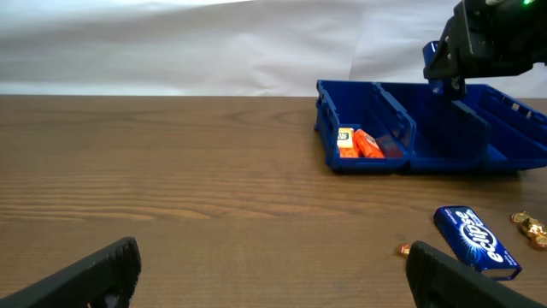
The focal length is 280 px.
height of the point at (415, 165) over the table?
~2.4 centimetres.
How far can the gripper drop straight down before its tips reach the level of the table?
~15.8 centimetres.
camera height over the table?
~24.2 centimetres.
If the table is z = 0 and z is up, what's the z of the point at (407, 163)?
~2.6 centimetres.
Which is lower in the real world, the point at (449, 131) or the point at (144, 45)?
The point at (449, 131).
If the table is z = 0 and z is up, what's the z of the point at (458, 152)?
~2.8 centimetres.
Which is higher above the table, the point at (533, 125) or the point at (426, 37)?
The point at (426, 37).
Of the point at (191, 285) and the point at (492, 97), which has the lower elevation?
The point at (191, 285).
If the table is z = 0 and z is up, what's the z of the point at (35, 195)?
~0.0 centimetres.
